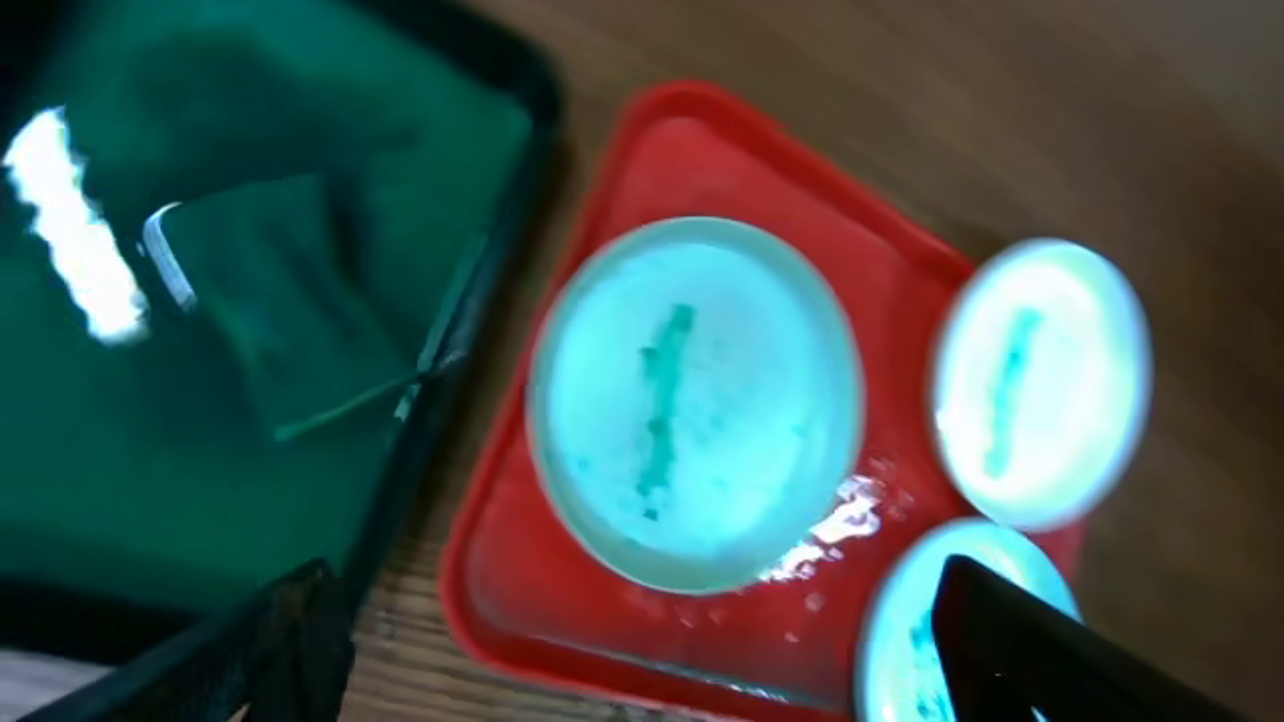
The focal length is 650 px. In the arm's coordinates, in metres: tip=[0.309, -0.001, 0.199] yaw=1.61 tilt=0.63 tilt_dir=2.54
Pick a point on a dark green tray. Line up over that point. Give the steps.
Dark green tray: at (163, 482)
Spot straight below the gripper: (450, 452)
Offset right in the image: about -0.105 m
Offset up in the image: about -0.009 m
Image right, in the arm's axes = (cos(yaw), sin(yaw)) = (cos(1.61), sin(1.61)) = (-0.039, 0.999)
Image up, in the arm's axes = (-sin(yaw), cos(yaw)) = (-0.999, -0.039)
Move = offset right * image right + offset up * image up = -0.105 * (-0.039, 0.999) + (-0.009) * (-0.999, -0.039) = (0.013, -0.105) m
Target = tip + move = (0.309, -0.001) + (0.013, -0.105) = (0.322, -0.106) m
Distance to move = sqrt(0.013^2 + (-0.105)^2) = 0.106 m
Already lined up (within 0.02 m)? 0.106 >= 0.02, so no
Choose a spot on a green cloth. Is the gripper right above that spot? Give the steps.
Green cloth: at (301, 301)
Spot straight below the gripper: (450, 452)
Offset right in the image: about -0.061 m
Offset up in the image: about 0.062 m
Image right, in the arm's axes = (cos(yaw), sin(yaw)) = (cos(1.61), sin(1.61)) = (-0.039, 0.999)
Image up, in the arm's axes = (-sin(yaw), cos(yaw)) = (-0.999, -0.039)
Move = offset right * image right + offset up * image up = -0.061 * (-0.039, 0.999) + 0.062 * (-0.999, -0.039) = (-0.060, -0.063) m
Target = tip + move = (0.309, -0.001) + (-0.060, -0.063) = (0.249, -0.064) m
Distance to move = sqrt((-0.060)^2 + (-0.063)^2) = 0.087 m
Lined up (within 0.02 m)? 0.087 >= 0.02, so no
